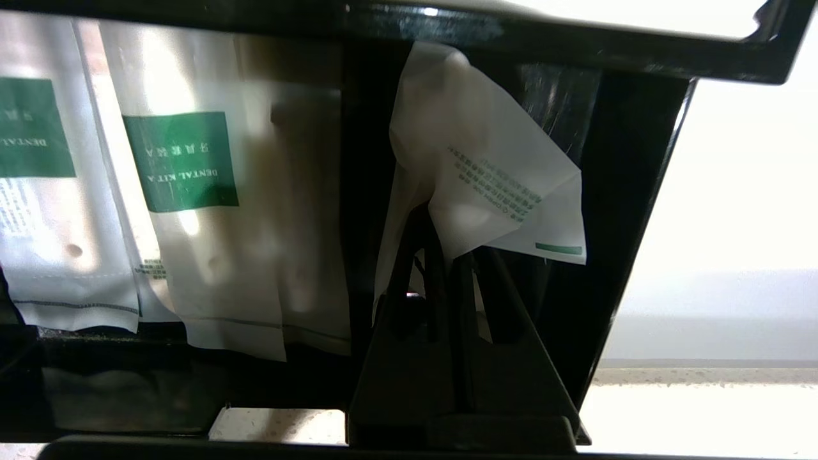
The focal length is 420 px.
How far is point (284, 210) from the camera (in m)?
0.132
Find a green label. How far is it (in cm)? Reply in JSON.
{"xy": [180, 144], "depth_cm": 11.7}
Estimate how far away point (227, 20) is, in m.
0.073
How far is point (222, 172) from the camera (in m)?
0.123
